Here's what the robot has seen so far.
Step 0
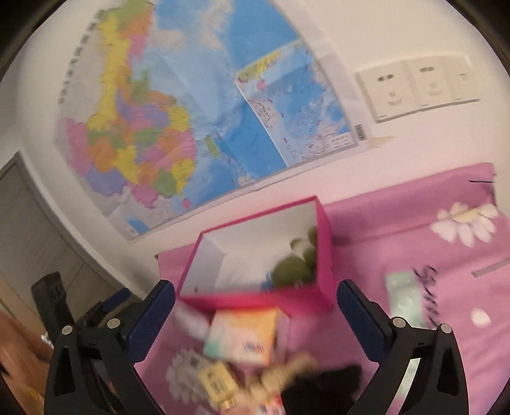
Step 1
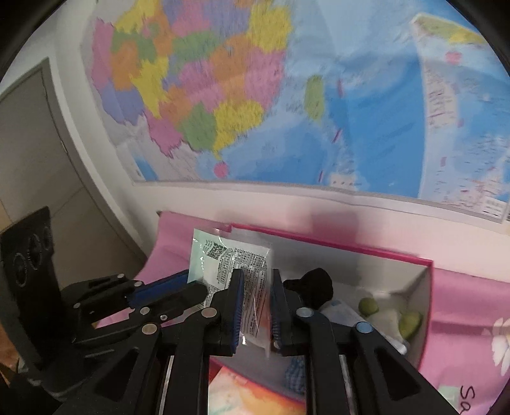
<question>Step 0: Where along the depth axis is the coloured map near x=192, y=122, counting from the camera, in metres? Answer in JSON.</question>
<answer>{"result_m": 0.315}</answer>
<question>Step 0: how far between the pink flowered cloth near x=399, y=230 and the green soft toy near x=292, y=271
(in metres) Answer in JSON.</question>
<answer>{"result_m": 0.209}</answer>
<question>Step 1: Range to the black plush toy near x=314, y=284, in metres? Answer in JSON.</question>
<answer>{"result_m": 0.223}</answer>
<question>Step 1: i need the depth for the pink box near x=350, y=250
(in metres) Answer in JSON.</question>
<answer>{"result_m": 0.207}</answer>
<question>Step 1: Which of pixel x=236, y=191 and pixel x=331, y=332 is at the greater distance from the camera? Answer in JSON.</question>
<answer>{"result": "pixel x=236, y=191"}</answer>
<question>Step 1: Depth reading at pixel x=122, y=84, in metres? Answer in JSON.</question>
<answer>{"result_m": 0.267}</answer>
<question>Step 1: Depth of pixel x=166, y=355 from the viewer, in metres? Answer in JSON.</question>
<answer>{"result_m": 0.064}</answer>
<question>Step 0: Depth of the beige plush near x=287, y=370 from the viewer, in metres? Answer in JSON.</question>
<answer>{"result_m": 0.190}</answer>
